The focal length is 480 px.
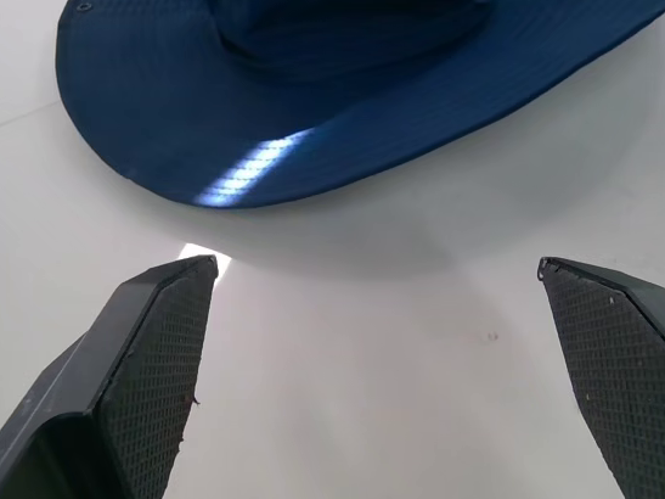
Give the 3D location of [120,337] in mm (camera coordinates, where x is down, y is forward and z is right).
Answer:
(12, 66, -29)

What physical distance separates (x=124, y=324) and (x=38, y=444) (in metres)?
0.018

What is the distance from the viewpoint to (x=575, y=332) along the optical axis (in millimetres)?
89

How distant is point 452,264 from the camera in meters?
0.173

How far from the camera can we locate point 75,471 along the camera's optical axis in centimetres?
6.0

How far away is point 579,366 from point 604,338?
0.034 feet

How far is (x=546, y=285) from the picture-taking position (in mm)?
101

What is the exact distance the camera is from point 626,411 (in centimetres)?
7.4

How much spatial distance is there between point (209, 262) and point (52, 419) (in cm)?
4.8

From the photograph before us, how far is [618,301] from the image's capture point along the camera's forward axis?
7.6 centimetres

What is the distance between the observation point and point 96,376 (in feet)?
0.199

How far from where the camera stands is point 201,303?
94 millimetres

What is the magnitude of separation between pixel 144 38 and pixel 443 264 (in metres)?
0.185

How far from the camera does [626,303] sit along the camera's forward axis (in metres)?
0.074

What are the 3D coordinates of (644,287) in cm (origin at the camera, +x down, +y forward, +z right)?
(0.6, 7.6, 5.0)

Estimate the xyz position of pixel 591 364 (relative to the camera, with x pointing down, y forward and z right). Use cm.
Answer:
(2.0, 8.4, 4.5)
